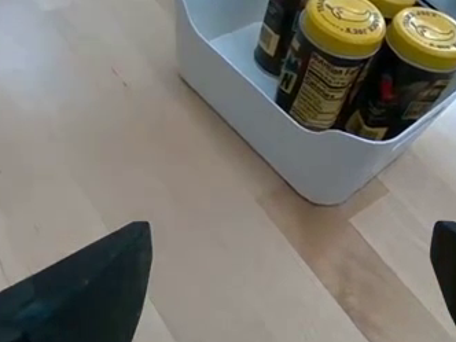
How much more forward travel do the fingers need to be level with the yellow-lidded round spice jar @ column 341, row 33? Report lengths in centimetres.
It's 16.1 centimetres.

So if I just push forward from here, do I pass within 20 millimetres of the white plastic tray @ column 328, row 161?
nope

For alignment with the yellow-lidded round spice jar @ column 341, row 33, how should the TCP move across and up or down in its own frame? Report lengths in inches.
Move 1.5 inches right and 1.6 inches up.

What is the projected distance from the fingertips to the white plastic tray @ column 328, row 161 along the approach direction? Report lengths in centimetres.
Estimated 15.9 centimetres.

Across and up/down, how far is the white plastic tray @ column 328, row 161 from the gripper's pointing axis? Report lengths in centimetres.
Go 3.5 centimetres right and 3.4 centimetres down.

